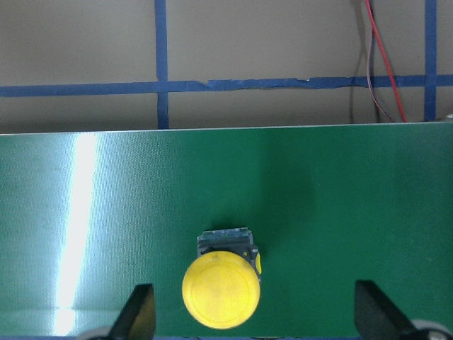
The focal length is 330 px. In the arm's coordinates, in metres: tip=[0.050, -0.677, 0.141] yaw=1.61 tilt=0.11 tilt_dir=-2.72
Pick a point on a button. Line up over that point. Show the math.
Button: at (221, 289)
Going straight down, the gripper lands at: (251, 281)
Error right in the image ≈ -0.016 m
Error up in the image ≈ -0.003 m
Image right, in the arm's axes = (cos(yaw), sin(yaw)) = (cos(1.61), sin(1.61)) = (-0.039, 0.999)
Image up, in the arm's axes = (-sin(yaw), cos(yaw)) = (-0.999, -0.039)
Move = error right · image right + error up · image up = -0.016 · (-0.039, 0.999) + (-0.003) · (-0.999, -0.039) = (0.004, -0.016) m
Goal = tip + move = (0.050, -0.677) + (0.004, -0.016) = (0.054, -0.693) m
Distance to move = √(0.004² + (-0.016)²) = 0.016 m
Lined up to begin with (within 0.02 m)? 0.016 < 0.02, so yes
